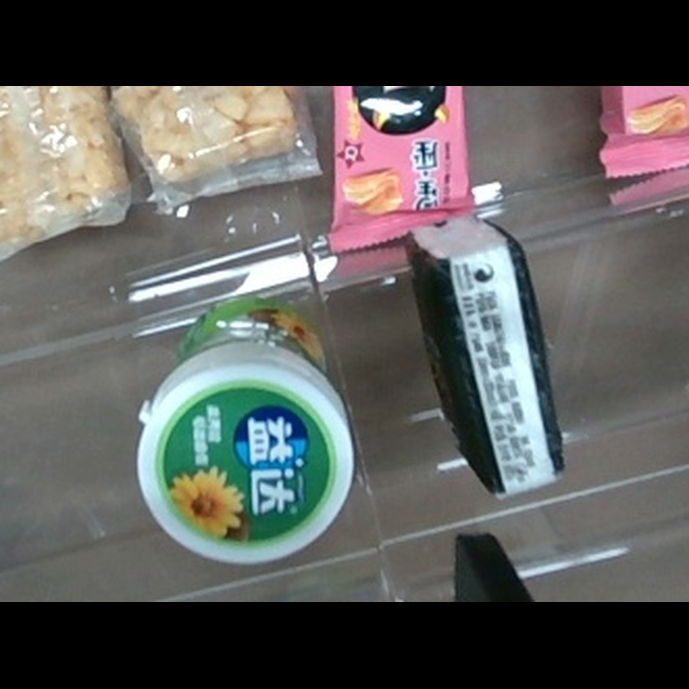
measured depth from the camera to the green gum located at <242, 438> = 201 mm
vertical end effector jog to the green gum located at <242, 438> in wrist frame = 5 mm up
